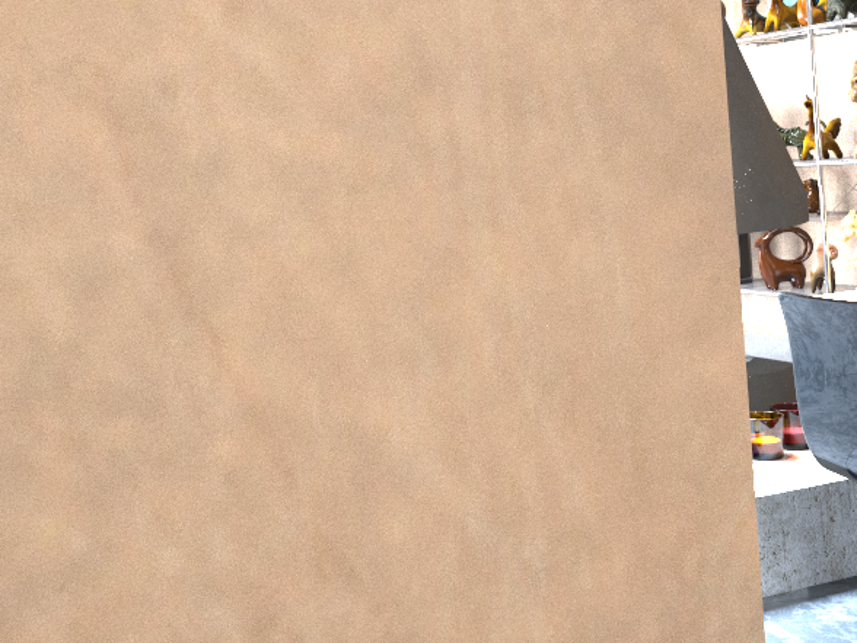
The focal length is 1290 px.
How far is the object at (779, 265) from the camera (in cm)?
586.1
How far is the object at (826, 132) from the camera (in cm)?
562.0
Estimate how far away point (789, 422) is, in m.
3.589
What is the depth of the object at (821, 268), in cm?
563.9
